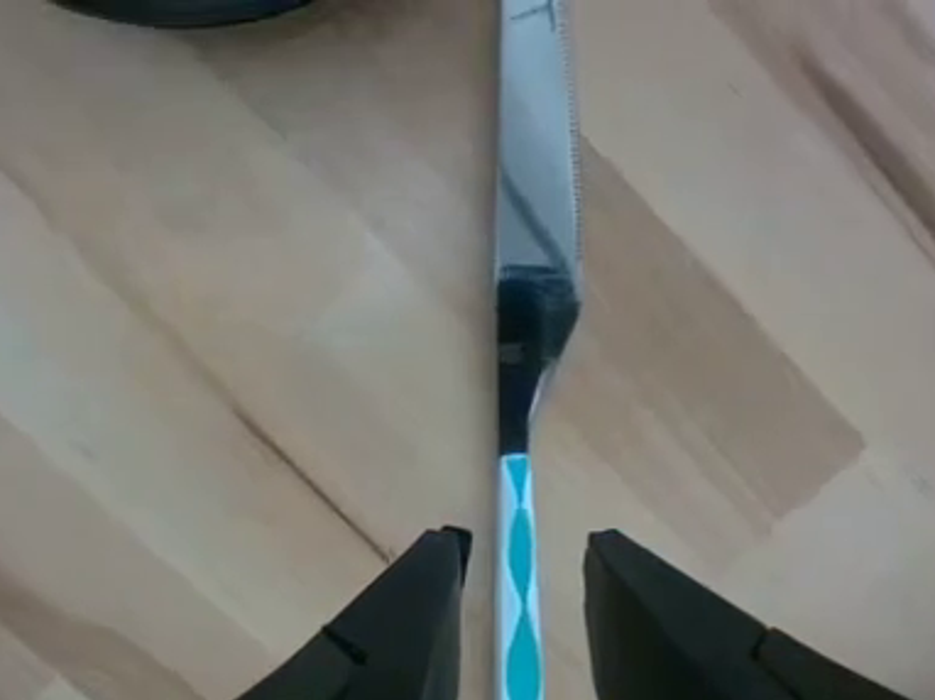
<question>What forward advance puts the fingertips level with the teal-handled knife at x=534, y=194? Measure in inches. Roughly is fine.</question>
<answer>3</answer>
